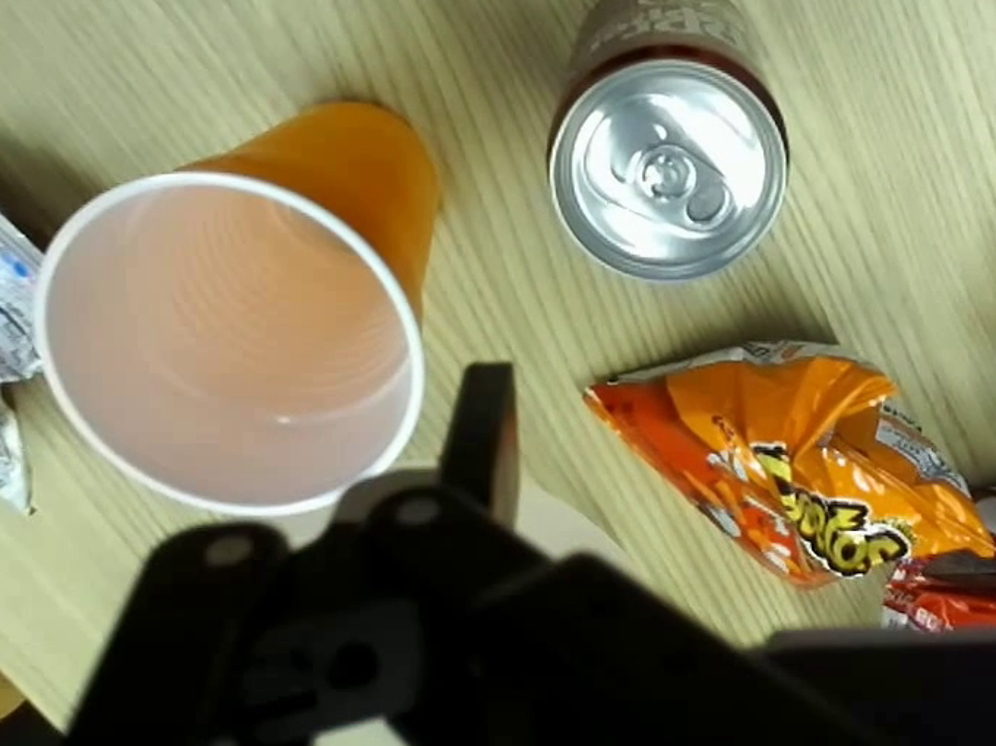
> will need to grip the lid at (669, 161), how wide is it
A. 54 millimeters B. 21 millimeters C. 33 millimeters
A.
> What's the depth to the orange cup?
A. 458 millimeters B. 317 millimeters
B.
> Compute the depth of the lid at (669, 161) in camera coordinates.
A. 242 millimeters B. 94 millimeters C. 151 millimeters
A.
